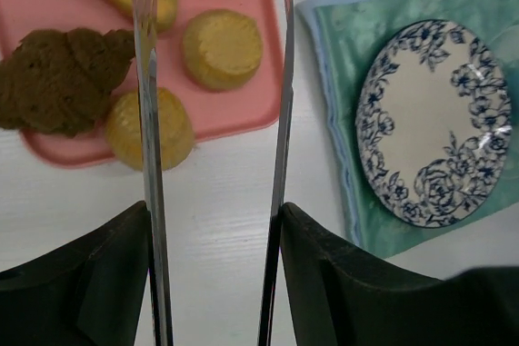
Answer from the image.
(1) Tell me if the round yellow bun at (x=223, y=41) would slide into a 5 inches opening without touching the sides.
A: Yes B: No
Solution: A
